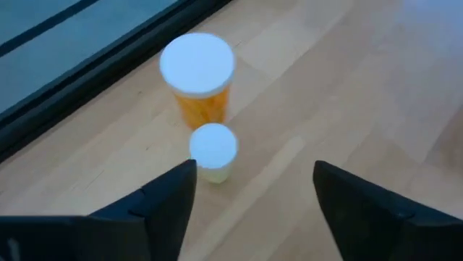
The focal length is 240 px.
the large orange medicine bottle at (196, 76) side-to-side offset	left by 1.3 inches
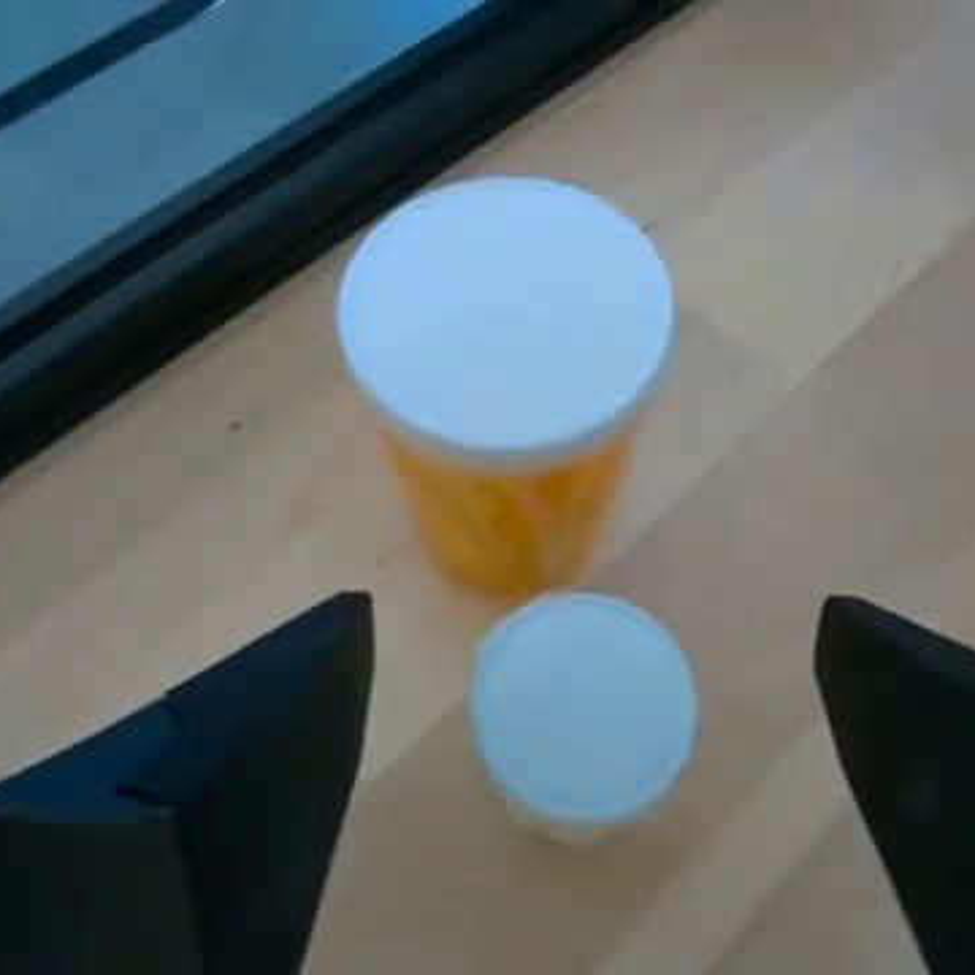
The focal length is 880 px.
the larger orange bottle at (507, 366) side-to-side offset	left by 0.4 inches
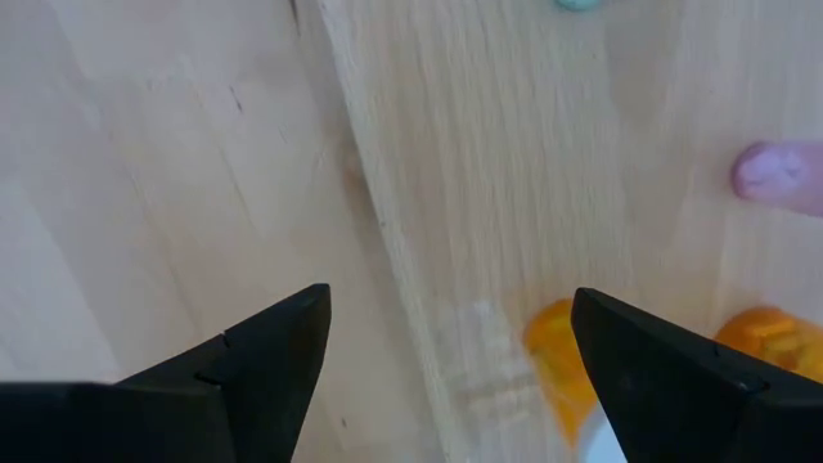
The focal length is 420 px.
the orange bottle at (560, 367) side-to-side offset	right by 1.9 inches
